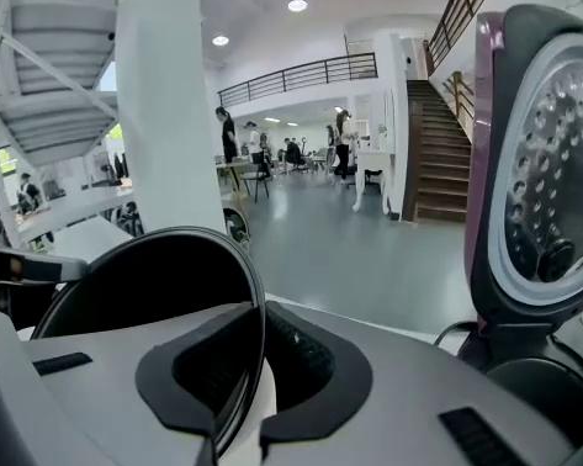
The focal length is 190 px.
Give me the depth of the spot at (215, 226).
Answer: 2.2 feet.
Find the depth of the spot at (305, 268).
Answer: 4.8 feet.
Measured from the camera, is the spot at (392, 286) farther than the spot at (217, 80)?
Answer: No.
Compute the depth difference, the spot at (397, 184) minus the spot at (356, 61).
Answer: -6.4 feet.
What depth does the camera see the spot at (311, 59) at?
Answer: 13.7 feet.
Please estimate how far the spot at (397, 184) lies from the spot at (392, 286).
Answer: 4.0 feet.
